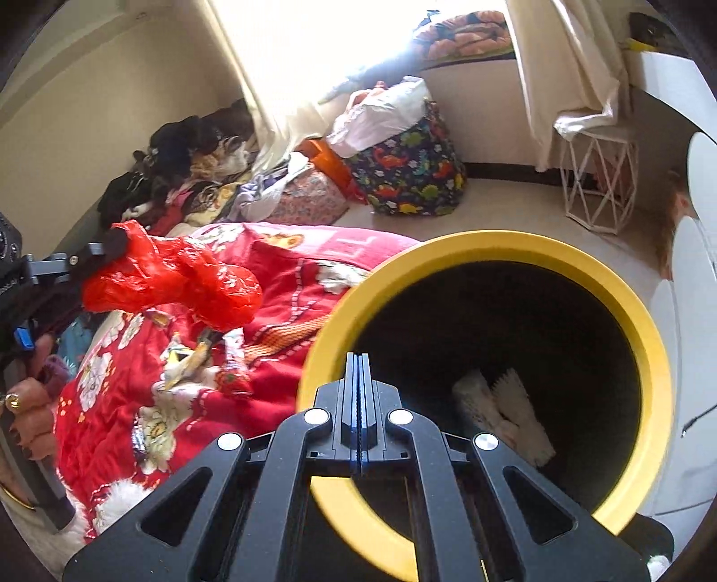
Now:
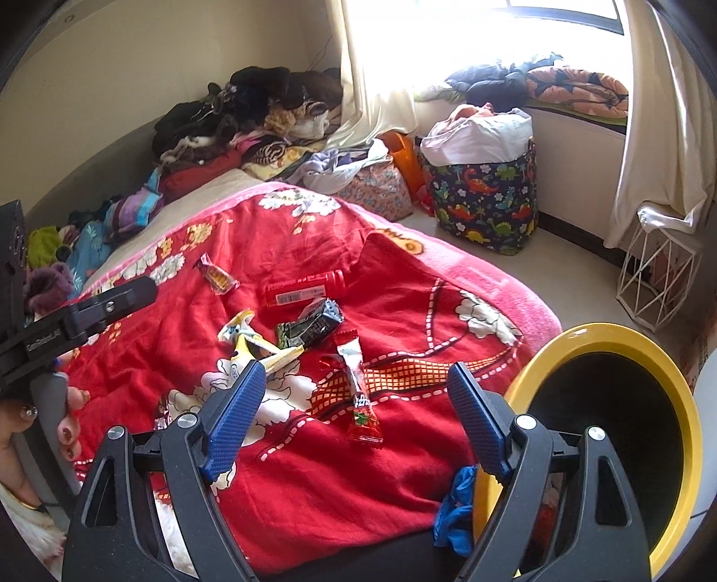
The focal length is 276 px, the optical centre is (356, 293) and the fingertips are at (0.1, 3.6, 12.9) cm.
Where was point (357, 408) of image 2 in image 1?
[229, 371]
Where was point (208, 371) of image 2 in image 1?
[155, 382]
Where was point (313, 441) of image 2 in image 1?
[213, 407]
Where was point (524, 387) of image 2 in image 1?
[337, 321]
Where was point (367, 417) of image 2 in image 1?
[235, 377]
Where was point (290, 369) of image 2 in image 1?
[207, 364]
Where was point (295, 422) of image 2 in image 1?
[201, 395]
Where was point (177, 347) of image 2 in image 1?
[140, 377]
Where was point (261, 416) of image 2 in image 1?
[184, 399]
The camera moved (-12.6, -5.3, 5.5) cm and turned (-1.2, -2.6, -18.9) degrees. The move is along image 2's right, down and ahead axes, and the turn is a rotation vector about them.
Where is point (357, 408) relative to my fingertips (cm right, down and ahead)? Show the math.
Same point in image 1: (229, 371)
Lens distortion: too large to triangulate
Estimated depth ≈ 18.3 cm
Right of the camera ≈ 0.1 cm
Down from the camera ≈ 8.1 cm
From the fingertips = (right, down, depth) - fingertips = (0.1, 8.1, 18.3) - (0.1, 3.6, 12.9) = (0.0, 4.5, 5.4) cm
Is that point where the fingertips would close? no
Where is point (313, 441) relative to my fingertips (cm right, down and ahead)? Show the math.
Same point in image 1: (213, 407)
Lens distortion: too large to triangulate
Estimated depth ≈ 18.2 cm
Right of the camera ≈ -3.2 cm
Down from the camera ≈ 11.0 cm
From the fingertips = (right, down, depth) - fingertips = (-3.2, 11.0, 18.2) - (0.1, 3.6, 12.9) = (-3.3, 7.4, 5.3) cm
Is that point where the fingertips would close? no
